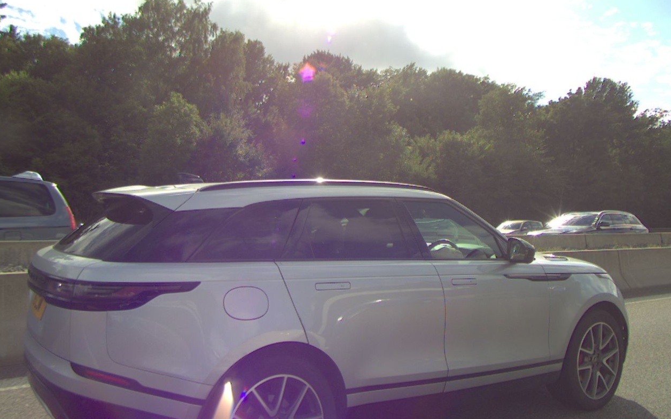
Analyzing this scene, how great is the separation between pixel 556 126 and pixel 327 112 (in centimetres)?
3427

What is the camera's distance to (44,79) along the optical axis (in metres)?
43.0

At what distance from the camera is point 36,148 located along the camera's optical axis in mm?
38759

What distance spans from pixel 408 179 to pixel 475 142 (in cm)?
934

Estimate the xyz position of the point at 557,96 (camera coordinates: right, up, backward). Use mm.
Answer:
(26149, 12898, -65576)

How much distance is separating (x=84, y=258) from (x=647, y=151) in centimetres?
8052

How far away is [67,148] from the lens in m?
39.1

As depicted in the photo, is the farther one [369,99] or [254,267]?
[369,99]

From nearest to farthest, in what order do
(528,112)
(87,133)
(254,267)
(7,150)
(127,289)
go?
(127,289) < (254,267) < (7,150) < (87,133) < (528,112)

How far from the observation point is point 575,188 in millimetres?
60972

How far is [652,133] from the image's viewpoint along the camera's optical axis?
73.7 meters

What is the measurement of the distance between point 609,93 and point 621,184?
10.7 metres

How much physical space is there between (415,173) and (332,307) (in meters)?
44.6

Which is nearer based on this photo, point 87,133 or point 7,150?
point 7,150

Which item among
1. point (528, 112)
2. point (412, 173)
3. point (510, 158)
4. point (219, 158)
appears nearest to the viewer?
point (219, 158)

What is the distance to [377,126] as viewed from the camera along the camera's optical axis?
44.8 m

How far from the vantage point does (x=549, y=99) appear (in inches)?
2687

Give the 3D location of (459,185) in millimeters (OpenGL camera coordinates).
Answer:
(11098, 2103, -49307)

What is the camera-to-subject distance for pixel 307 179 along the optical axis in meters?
40.0

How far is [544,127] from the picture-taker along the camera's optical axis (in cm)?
6517

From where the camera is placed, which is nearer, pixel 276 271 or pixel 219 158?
pixel 276 271

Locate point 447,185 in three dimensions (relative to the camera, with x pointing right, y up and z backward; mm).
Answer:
(10205, 2142, -49693)

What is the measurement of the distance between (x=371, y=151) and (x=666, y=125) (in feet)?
197
